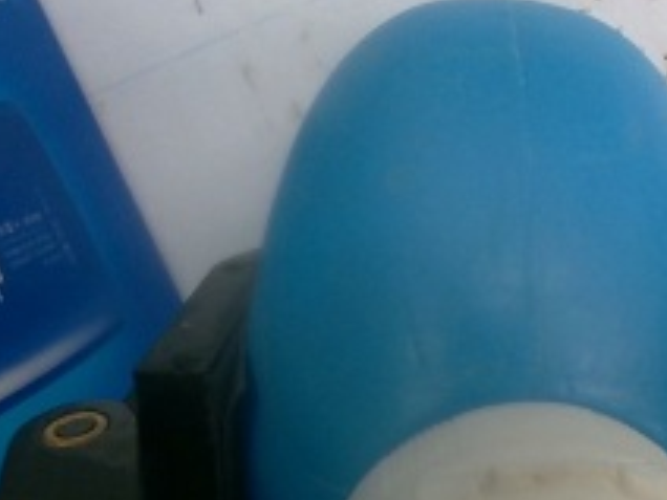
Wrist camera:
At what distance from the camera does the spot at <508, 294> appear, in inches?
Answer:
About 2.7in
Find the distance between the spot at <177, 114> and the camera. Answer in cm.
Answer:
About 23.8cm
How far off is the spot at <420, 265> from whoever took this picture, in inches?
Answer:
About 2.8in
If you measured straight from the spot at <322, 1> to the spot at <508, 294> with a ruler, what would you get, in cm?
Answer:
About 18.0cm
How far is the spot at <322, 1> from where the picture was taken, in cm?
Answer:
About 22.5cm
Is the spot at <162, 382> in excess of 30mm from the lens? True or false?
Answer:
True
